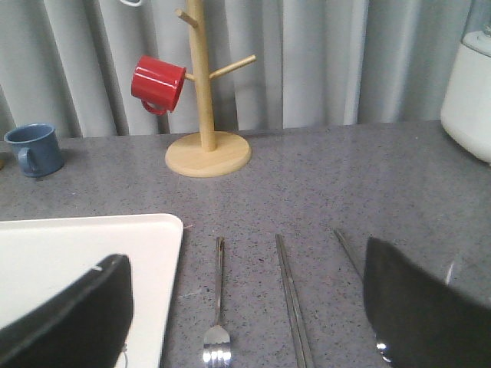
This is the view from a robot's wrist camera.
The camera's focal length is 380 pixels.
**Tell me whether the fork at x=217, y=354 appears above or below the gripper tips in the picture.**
below

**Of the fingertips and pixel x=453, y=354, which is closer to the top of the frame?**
the fingertips

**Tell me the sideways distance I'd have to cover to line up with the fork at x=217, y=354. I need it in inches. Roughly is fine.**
1 left

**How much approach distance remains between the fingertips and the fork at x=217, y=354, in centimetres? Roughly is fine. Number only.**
17

